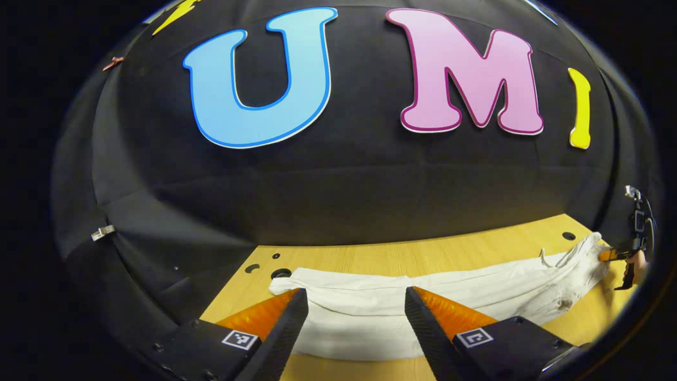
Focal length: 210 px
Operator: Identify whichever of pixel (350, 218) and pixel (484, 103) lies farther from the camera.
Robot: Pixel (350, 218) lies farther out.
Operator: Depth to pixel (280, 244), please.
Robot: About 56.2cm.
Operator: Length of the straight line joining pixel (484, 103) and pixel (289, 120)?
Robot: Straight line: 34.9cm.
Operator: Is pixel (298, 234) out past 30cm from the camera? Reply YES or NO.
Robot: YES
